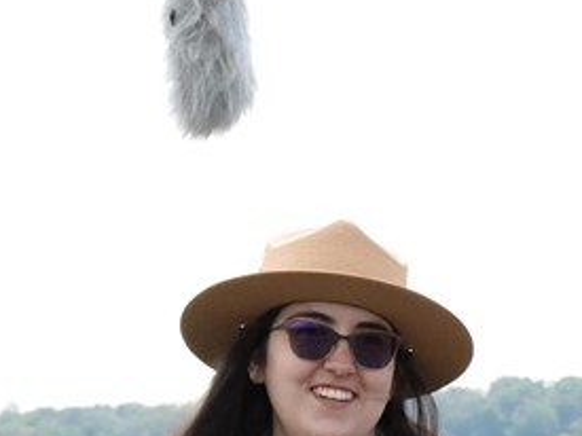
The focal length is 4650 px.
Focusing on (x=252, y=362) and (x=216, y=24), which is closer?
(x=252, y=362)

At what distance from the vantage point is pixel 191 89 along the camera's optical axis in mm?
8071

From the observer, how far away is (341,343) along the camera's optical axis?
5922 millimetres

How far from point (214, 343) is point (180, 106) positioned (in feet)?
6.00

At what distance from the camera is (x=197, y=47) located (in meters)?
8.07

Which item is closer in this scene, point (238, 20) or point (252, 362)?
point (252, 362)

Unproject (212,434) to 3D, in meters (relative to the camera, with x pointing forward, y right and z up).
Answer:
(6.21, -0.10, -0.29)

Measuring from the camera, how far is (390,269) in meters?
6.01

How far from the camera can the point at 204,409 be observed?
20.5 ft

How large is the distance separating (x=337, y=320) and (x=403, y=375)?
0.79 ft

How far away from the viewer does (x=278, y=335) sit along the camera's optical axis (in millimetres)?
6043

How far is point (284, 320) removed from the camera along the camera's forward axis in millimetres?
6059

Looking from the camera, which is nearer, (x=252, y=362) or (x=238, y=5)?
(x=252, y=362)

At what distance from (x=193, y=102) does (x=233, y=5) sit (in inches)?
7.3

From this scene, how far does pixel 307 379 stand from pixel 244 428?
38 cm

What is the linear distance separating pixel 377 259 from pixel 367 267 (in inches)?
1.4

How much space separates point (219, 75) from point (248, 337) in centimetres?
184

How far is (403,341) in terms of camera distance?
6121 mm

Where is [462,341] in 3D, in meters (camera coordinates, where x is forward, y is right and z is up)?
(6.07, 0.22, -0.16)

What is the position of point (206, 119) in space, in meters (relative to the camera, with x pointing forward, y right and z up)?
(8.11, -0.15, 0.17)

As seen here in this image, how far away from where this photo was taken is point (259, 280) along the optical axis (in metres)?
6.02
